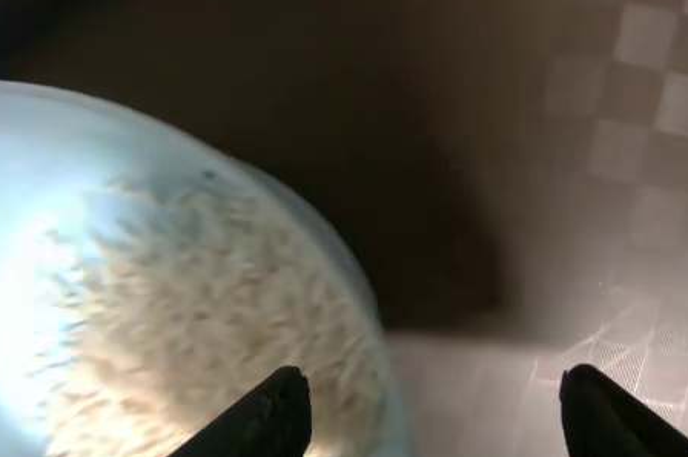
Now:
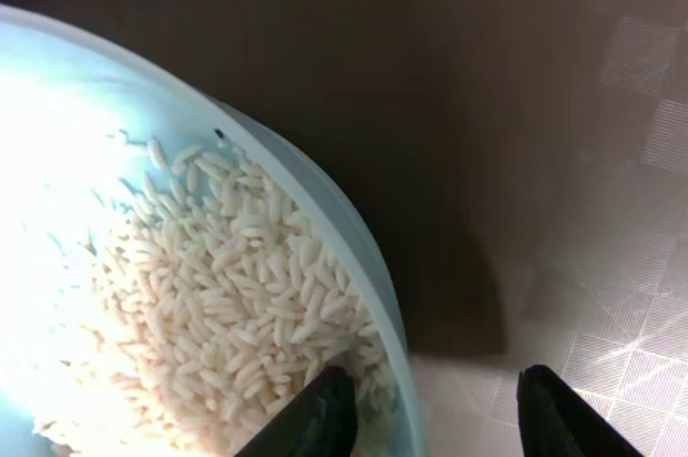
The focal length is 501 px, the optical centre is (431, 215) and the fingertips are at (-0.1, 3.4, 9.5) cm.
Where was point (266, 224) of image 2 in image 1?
[259, 256]
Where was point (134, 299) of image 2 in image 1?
[140, 330]
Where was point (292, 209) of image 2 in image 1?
[282, 241]
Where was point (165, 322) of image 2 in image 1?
[171, 349]
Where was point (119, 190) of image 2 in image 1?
[123, 232]
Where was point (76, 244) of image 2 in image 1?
[77, 283]
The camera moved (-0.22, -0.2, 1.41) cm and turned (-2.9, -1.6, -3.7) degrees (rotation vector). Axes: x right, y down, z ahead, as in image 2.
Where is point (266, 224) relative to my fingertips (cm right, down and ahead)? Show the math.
Match in image 1: (259, 256)
Lens distortion: small
Corrected for the turn = (259, 256) rotated by (2.9, 1.6, 3.7) degrees = (273, 220)
Disparity in x = 273 − 266 = 7 px, too small to triangulate
Depth ≈ 9.3 cm
Right of the camera = (x − centre x) × depth / focal length = (266 − 431) × 9.3 / 501 = -3.1 cm
Down from the camera = (y − centre y) × depth / focal length = (224 − 215) × 9.3 / 501 = 0.2 cm
Offset = (right, down, depth) − fingertips = (-3.1, 0.2, 9.3) − (-0.1, 3.4, 9.5) = (-3.0, -3.2, -0.2) cm
Would the fingertips close on that exact spot? no
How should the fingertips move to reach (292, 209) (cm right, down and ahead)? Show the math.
Match in image 1: (282, 241)
Lens distortion: small
Corrected for the turn = (282, 241) rotated by (2.9, 1.6, 3.7) degrees = (297, 206)
Disparity in x = 297 − 292 = 5 px, too small to triangulate
Depth ≈ 9.2 cm
Right of the camera = (x − centre x) × depth / focal length = (292 − 431) × 9.2 / 501 = -2.6 cm
Down from the camera = (y − centre y) × depth / focal length = (209 − 215) × 9.2 / 501 = -0.1 cm
Offset = (right, down, depth) − fingertips = (-2.6, -0.1, 9.2) − (-0.1, 3.4, 9.5) = (-2.5, -3.5, -0.3) cm
Would the fingertips close on that exact spot? no
